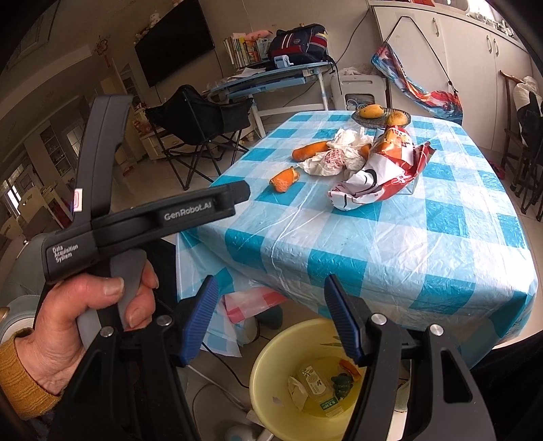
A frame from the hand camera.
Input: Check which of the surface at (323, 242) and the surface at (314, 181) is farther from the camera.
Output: the surface at (314, 181)
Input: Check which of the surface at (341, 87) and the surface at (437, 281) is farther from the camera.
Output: the surface at (341, 87)
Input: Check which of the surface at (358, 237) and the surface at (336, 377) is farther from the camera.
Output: the surface at (336, 377)
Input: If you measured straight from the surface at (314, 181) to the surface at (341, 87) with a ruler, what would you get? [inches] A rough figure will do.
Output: approximately 46 inches
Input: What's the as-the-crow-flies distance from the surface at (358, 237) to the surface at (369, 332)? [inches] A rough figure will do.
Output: approximately 5 inches
